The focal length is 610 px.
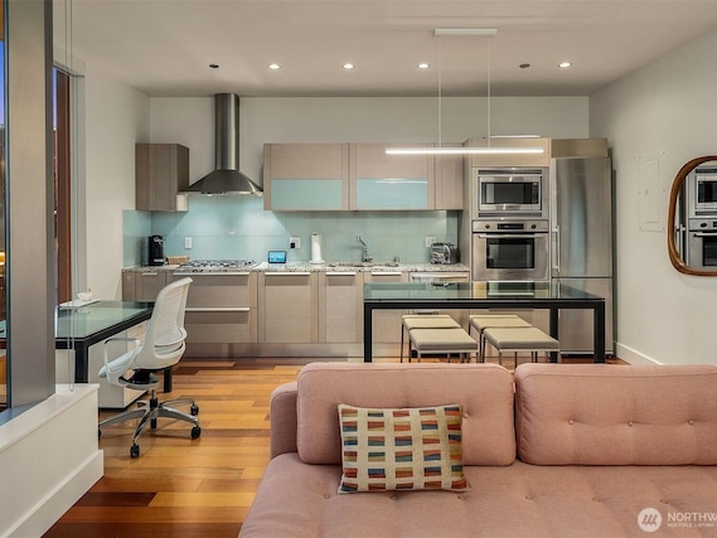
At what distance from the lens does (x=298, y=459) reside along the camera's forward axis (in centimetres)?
218

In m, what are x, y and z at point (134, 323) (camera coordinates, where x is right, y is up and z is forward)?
(-1.30, -0.31, 3.53)

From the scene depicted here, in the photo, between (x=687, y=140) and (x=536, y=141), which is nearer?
(x=687, y=140)

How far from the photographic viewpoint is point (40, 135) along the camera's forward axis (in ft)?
8.45

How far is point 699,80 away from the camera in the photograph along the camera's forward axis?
4.24 m

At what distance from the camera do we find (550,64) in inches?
196

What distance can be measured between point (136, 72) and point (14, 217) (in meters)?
3.12

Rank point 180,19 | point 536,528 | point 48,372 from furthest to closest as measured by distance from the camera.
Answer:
1. point 180,19
2. point 48,372
3. point 536,528

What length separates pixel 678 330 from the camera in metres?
4.56

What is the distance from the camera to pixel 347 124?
6.17 meters

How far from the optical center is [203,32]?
161 inches

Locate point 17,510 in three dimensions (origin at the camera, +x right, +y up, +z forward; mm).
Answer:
(-1283, -909, 2280)

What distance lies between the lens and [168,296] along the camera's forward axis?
136 inches

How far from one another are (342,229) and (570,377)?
13.9ft

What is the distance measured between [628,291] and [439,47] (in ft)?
8.90

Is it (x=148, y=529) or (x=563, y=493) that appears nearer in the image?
(x=563, y=493)

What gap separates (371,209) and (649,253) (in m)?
2.47

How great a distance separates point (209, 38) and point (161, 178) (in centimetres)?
199

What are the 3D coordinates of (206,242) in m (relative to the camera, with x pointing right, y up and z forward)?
(-1.56, 0.27, 6.22)

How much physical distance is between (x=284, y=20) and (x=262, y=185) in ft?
8.19

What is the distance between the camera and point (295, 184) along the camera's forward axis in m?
5.88

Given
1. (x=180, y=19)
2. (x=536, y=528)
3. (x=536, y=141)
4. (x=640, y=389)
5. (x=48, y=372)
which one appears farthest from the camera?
(x=536, y=141)

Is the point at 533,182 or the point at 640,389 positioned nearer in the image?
the point at 640,389
